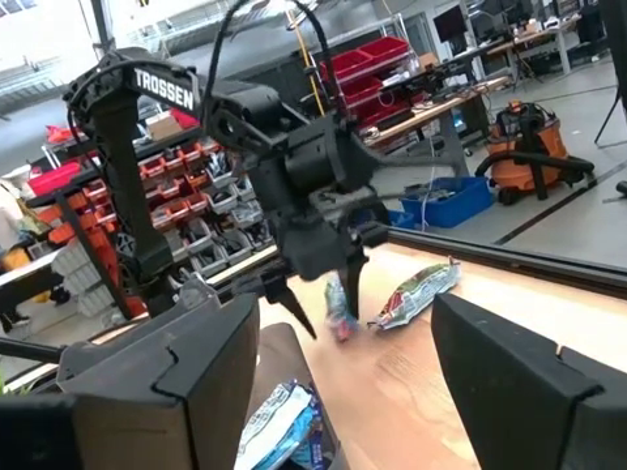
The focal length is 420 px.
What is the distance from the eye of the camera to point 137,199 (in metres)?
0.620

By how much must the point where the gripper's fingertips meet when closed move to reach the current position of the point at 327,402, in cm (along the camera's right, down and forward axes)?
(0.4, 13.6, 28.1)

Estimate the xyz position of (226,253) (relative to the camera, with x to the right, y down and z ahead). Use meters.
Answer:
(-0.493, 0.108, 2.389)

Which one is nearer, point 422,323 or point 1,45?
point 422,323

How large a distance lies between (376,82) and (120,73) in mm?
5098

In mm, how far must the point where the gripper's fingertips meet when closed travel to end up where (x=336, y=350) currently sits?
373

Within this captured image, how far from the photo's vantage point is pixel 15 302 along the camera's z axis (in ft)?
14.305

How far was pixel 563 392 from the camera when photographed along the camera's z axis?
6.1cm

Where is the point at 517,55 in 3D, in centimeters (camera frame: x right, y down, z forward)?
(271.9, -239.2, 564.8)

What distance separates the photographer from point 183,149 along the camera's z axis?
2.267 meters

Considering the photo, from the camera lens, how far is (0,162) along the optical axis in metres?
4.445

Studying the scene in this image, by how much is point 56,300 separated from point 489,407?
17.179 feet

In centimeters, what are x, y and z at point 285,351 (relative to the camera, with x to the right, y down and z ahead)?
(-2.5, 10.2, 36.9)

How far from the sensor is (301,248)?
0.418 meters

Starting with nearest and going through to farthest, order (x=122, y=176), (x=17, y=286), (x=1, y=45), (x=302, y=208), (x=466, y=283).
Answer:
1. (x=302, y=208)
2. (x=466, y=283)
3. (x=122, y=176)
4. (x=1, y=45)
5. (x=17, y=286)

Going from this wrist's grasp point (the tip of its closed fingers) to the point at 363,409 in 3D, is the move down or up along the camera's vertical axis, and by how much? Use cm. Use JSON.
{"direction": "down", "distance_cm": 13.1}

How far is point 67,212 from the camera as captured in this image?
2421mm

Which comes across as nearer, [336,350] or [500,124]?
[336,350]

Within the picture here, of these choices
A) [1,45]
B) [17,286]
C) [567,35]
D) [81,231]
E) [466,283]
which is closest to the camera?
[466,283]

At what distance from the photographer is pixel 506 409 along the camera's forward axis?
7.4cm

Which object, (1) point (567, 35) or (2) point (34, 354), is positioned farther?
(1) point (567, 35)

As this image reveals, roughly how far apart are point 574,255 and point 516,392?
2.218m

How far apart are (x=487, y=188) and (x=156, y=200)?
2116 millimetres

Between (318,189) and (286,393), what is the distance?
19.4cm

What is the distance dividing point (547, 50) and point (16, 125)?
661.1 cm

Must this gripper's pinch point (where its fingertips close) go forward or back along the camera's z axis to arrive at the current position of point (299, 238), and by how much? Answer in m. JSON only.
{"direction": "forward", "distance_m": 0.313}

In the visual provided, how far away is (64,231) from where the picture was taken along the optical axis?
252.4cm
